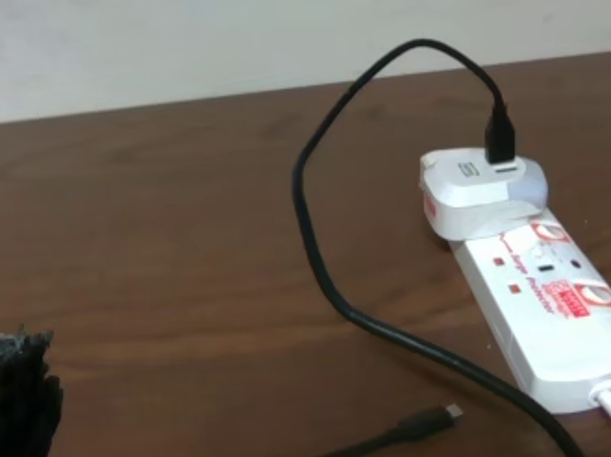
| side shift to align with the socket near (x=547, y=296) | 10.9 cm to the right |
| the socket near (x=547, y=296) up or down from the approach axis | down |
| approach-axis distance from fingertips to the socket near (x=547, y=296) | 17.8 cm |
